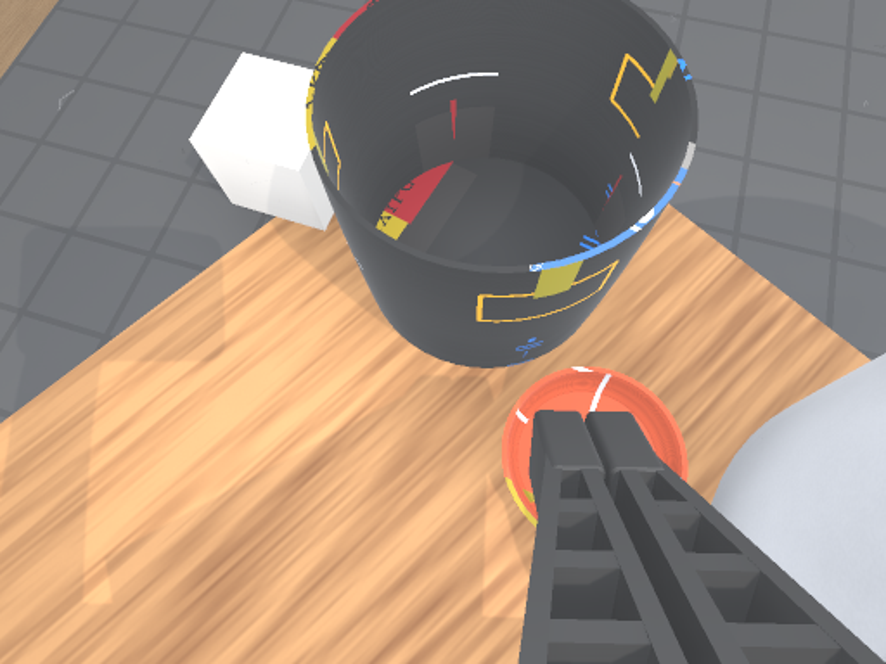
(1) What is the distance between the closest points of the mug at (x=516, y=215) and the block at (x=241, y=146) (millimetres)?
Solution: 14
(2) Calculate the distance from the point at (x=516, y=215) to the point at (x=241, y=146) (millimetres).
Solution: 92
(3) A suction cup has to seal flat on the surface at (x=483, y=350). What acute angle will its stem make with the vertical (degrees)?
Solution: 87
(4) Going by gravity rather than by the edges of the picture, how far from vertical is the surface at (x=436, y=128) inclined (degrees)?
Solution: 3
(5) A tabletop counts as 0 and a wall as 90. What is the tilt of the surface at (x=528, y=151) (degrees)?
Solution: 86
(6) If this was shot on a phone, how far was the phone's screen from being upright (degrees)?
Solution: 69
